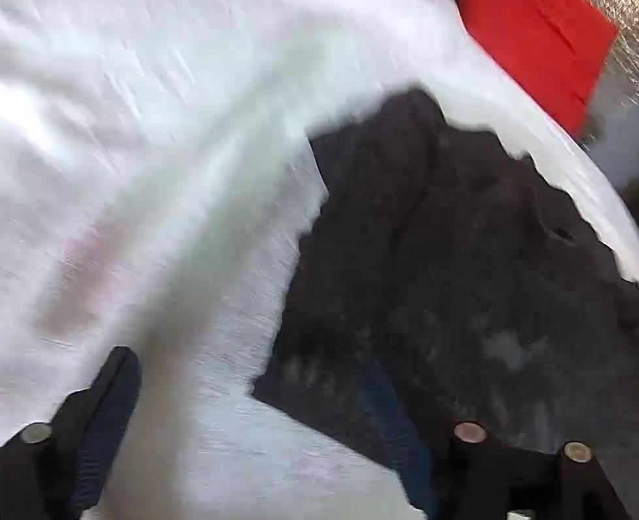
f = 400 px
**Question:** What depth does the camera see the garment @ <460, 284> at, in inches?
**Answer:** 7.4 inches.

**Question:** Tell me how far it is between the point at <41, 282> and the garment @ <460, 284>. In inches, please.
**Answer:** 7.7 inches.

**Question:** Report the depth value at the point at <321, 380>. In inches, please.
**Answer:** 6.1 inches.

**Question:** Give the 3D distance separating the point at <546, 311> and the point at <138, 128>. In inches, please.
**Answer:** 10.1 inches.

